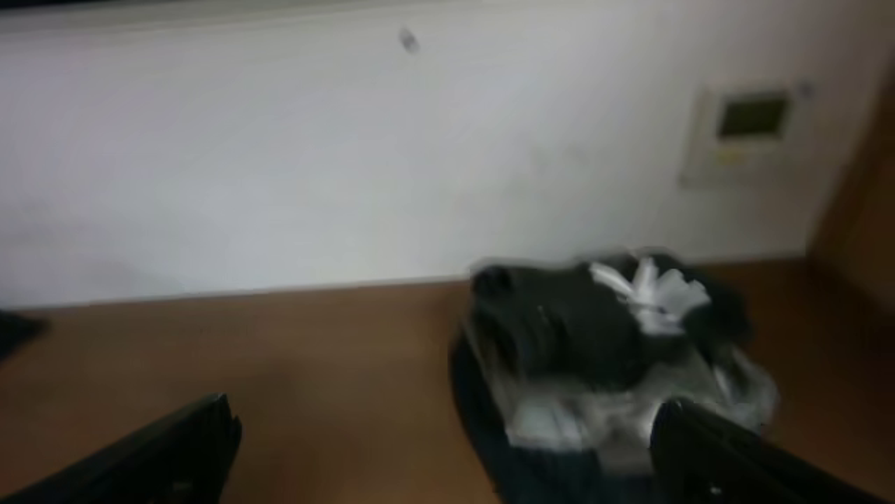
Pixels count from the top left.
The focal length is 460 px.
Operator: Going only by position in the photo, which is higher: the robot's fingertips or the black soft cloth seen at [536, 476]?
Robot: The robot's fingertips
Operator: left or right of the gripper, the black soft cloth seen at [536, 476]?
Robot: Right
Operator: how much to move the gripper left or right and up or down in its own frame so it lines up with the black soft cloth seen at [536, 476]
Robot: 82mm right / 280mm down
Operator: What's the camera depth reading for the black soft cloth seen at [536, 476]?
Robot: 404mm
